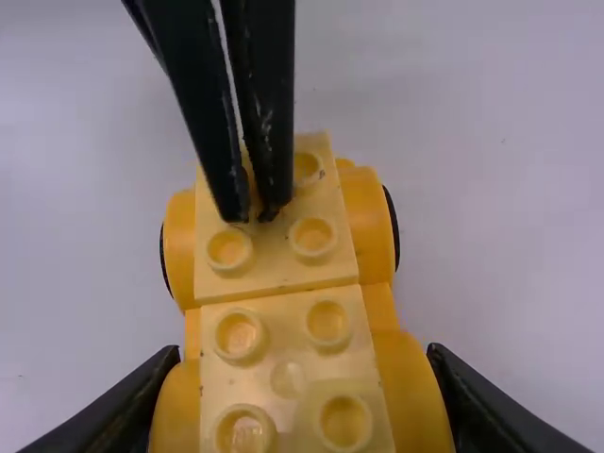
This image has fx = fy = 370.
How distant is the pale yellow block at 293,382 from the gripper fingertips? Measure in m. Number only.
0.030

